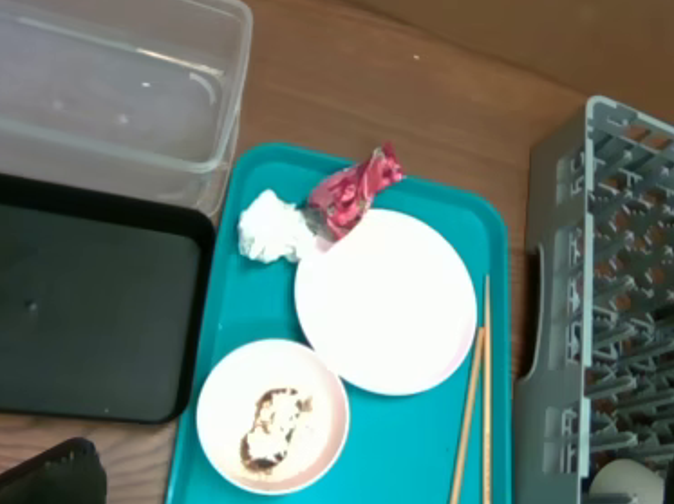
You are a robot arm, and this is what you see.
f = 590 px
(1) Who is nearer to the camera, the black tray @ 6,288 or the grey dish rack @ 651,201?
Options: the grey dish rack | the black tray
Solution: the black tray
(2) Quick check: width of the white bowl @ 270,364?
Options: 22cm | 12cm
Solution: 12cm
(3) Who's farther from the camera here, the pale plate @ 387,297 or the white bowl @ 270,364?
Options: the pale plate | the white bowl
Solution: the pale plate
